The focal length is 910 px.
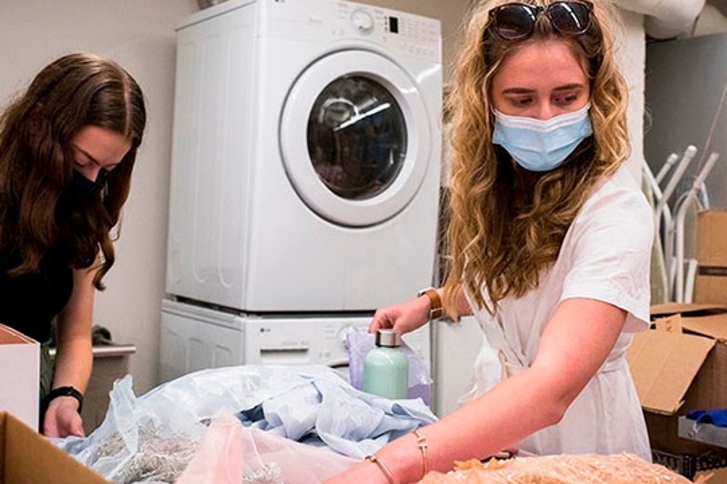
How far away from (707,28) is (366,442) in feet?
13.5

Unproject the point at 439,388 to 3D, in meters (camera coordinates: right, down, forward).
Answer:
(0.26, 0.51, 3.19)

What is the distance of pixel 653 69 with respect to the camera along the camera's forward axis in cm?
436

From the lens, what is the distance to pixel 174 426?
121 cm

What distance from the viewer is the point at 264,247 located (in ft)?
9.19

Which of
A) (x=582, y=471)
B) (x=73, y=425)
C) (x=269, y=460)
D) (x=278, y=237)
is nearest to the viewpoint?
(x=582, y=471)

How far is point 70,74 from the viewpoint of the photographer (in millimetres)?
1679

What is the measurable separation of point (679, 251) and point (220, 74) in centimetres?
208

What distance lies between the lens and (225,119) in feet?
9.63

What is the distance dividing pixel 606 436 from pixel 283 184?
1.62m

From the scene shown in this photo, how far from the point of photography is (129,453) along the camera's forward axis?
3.51ft

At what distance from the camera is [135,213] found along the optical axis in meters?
3.28

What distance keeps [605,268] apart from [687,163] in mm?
2800

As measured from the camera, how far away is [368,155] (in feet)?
10.1

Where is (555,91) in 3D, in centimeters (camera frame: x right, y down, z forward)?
(28, -22, 132)

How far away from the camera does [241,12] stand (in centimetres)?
286

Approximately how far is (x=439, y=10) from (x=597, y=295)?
9.82ft

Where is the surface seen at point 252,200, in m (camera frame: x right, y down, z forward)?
(-0.34, -0.13, 2.79)

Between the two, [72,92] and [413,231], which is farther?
[413,231]

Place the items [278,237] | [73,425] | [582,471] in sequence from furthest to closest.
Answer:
1. [278,237]
2. [73,425]
3. [582,471]

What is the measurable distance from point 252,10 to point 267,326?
99 cm

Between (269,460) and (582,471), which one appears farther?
(269,460)

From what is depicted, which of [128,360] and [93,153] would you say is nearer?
[93,153]
